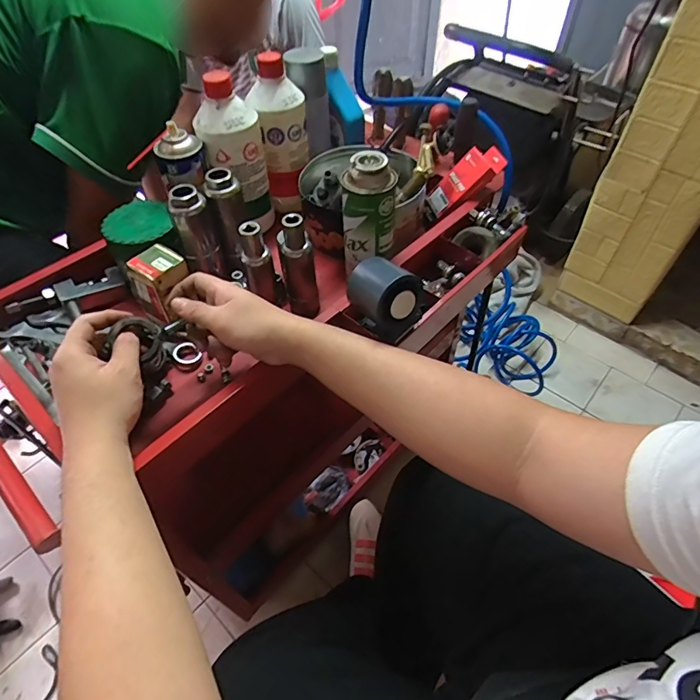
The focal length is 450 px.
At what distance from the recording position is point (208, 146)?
2.017 ft

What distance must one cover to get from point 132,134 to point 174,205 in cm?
17.1

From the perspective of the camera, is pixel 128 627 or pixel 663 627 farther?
pixel 663 627

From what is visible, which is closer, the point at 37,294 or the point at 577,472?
the point at 577,472

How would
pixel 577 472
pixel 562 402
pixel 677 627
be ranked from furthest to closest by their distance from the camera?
pixel 562 402 → pixel 677 627 → pixel 577 472

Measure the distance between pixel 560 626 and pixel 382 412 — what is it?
0.982ft

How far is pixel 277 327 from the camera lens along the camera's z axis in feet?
1.452

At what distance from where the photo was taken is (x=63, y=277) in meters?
0.616

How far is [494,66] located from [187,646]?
5.152ft

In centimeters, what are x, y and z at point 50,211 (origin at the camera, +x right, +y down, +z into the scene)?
(-46.8, -21.7, 70.0)

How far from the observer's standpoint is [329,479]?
1057mm

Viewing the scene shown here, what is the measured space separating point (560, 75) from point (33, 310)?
1337 mm

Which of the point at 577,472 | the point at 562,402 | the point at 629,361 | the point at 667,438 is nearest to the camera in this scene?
the point at 667,438

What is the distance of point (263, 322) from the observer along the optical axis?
17.39 inches

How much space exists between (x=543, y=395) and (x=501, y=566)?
91.9cm

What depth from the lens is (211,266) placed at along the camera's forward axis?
24.60 inches

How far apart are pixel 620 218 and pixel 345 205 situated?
1.092 meters

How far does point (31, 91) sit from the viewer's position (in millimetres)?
588

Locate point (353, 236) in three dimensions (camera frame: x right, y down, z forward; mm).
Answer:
(5, -145, 572)

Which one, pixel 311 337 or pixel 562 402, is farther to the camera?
pixel 562 402

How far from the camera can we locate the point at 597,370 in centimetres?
142.0

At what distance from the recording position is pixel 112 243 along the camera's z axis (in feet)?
1.892

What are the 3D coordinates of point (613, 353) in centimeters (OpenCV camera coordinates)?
(87.3, 1.2, 149.9)
